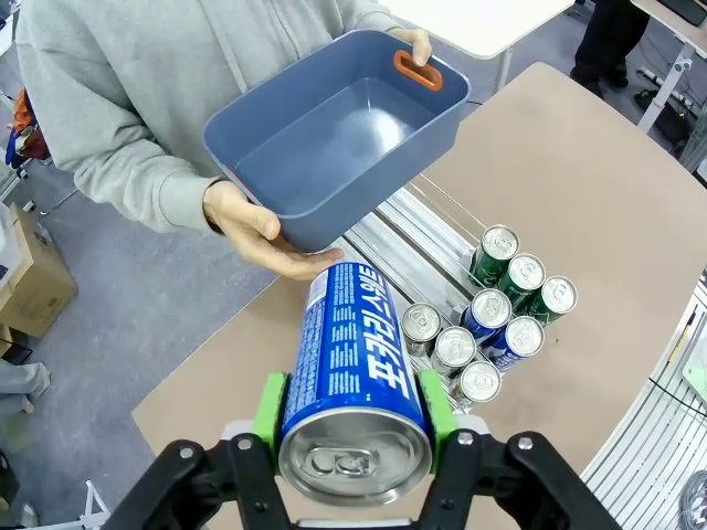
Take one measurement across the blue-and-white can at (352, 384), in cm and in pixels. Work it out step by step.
Physical span ≈ 4.3 cm
Edge pixels: (291, 377), (416, 392)
Apparent span = √((416 − 291)² + (392 − 377)²) = 126 px
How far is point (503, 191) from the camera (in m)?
0.697
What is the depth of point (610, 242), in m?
0.638
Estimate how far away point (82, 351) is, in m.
1.592
